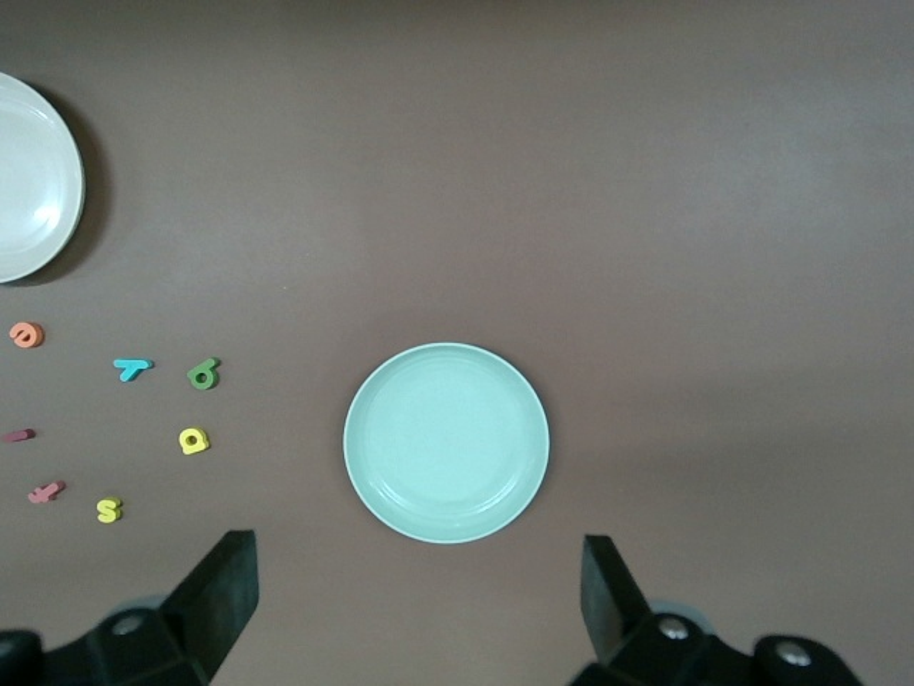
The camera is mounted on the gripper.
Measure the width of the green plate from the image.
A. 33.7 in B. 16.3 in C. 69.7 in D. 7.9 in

D

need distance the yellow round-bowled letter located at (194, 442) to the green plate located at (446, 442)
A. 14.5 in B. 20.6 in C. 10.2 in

C

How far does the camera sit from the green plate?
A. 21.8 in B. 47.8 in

A

